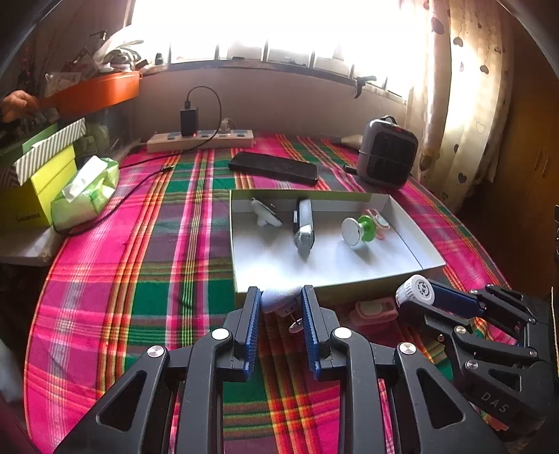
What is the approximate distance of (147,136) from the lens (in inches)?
19.70

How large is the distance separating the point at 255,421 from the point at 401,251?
260 millimetres

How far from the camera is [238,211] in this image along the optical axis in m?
0.269

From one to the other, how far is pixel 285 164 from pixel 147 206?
0.819 ft

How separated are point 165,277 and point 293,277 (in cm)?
12.8

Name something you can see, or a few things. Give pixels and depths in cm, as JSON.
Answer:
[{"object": "silver-black flashlight", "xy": [303, 227], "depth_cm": 22.5}, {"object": "shallow white cardboard tray", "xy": [416, 244], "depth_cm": 25.1}, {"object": "green-and-white spool", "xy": [360, 229], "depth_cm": 23.4}]

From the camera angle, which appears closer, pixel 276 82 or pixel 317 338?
pixel 317 338

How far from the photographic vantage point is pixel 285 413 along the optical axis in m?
0.116

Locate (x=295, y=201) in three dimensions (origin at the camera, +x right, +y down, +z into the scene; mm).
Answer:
(21, -47, 276)

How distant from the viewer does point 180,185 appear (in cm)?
30.7

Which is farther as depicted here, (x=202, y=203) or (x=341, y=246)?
(x=202, y=203)

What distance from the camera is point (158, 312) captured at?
0.526ft

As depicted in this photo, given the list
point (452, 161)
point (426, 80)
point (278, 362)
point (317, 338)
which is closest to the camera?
point (317, 338)

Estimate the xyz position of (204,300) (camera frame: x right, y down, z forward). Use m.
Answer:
(-0.066, 0.056, 0.178)

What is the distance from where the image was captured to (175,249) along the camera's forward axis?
21.5 cm

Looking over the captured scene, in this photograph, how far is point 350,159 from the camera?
50.6 centimetres

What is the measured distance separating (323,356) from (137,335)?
0.157 m

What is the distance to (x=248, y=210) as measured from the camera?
0.270m
